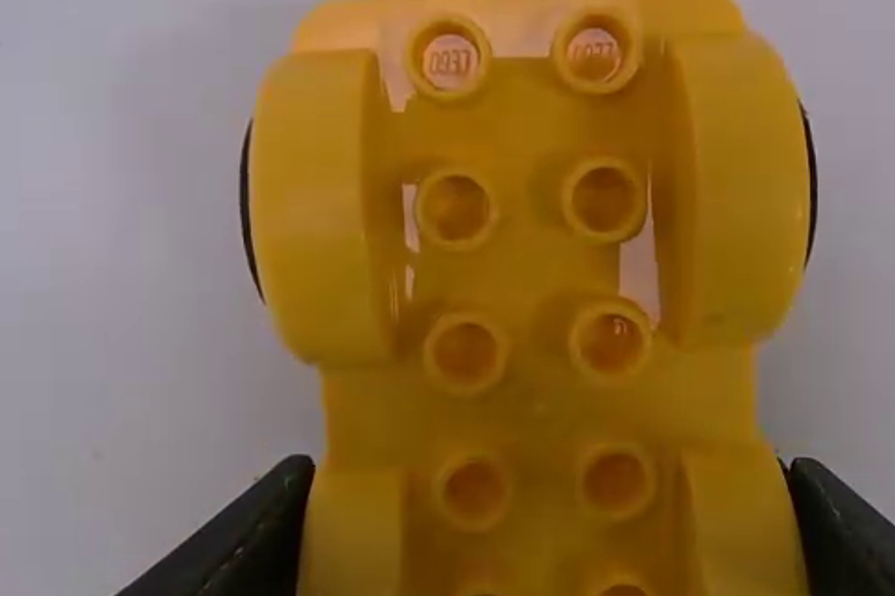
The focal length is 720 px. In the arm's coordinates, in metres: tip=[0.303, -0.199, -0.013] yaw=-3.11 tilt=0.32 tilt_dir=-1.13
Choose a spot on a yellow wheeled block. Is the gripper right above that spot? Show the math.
Yellow wheeled block: at (548, 499)
Spot straight below the gripper: (541, 500)
Gap right in the picture ~ 0.002 m
Gap up in the picture ~ 0.008 m
Picture right, in the arm's axes = (cos(yaw), sin(yaw)) = (cos(-3.11), sin(-3.11)) = (-1.000, -0.032)
Picture up, in the arm's axes = (-sin(yaw), cos(yaw)) = (0.032, -1.000)
Move = gap right * picture right + gap up * picture up = 0.002 * (-1.000, -0.032) + 0.008 * (0.032, -1.000) = (-0.002, -0.008) m
Goal = tip + move = (0.303, -0.199) + (-0.002, -0.008) = (0.301, -0.207) m
Distance to move = sqrt((-0.002)**2 + (-0.008)**2) = 0.008 m
Lined up (within 0.02 m)? 0.008 < 0.02, so yes
